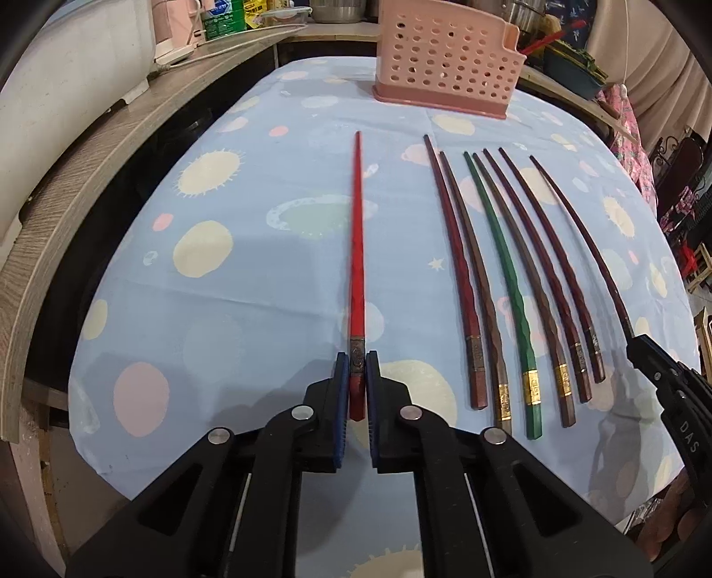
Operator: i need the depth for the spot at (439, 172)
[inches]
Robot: Approximately 8.0 in
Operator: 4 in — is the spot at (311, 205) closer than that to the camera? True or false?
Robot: False
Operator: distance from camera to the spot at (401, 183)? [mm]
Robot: Approximately 197 mm
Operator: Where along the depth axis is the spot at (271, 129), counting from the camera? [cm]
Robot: Approximately 23.7 cm
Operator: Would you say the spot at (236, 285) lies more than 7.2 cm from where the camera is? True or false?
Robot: True
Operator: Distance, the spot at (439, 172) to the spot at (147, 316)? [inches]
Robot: Approximately 9.5 in
